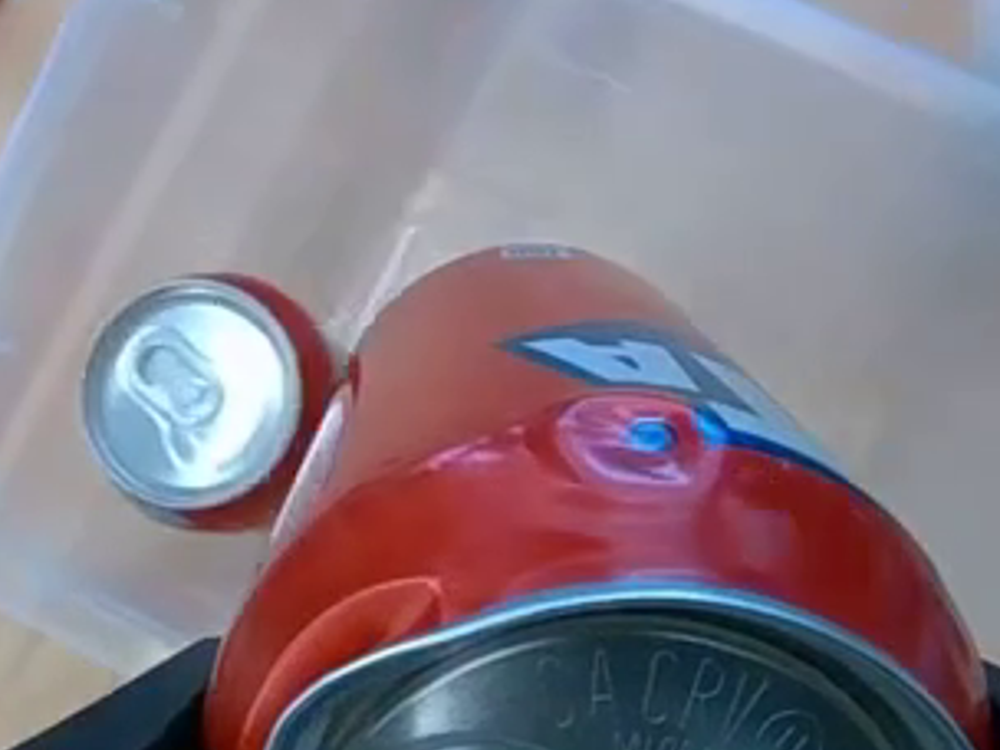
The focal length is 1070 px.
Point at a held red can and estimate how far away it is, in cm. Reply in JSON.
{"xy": [610, 731], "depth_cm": 7.7}
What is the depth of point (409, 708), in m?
0.076
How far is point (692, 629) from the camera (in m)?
0.075
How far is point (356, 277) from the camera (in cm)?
38.6
